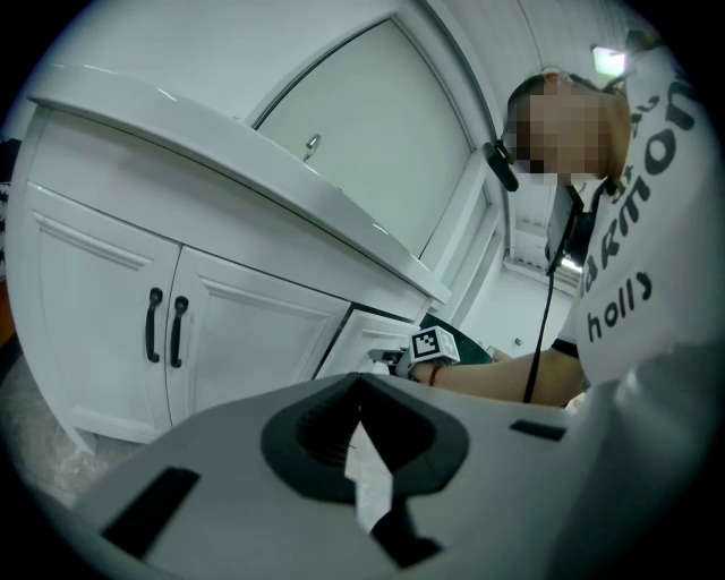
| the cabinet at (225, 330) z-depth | 8.3 in |
